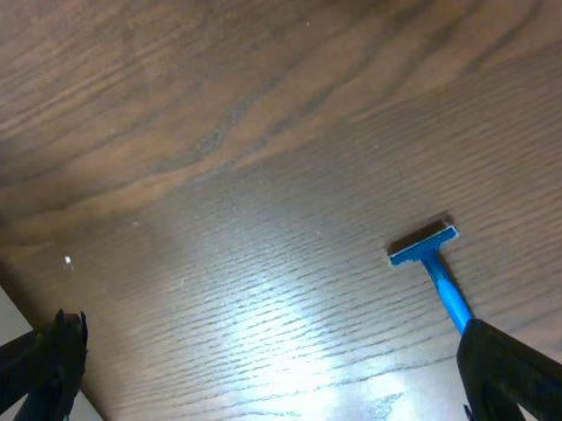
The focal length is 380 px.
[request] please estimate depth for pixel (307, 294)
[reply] Looks like 250 mm.
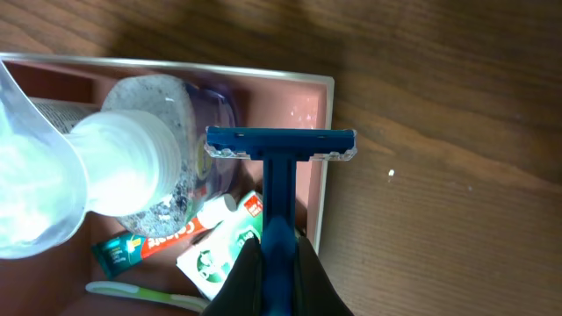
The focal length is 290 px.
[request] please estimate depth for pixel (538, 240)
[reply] Looks like 221 mm.
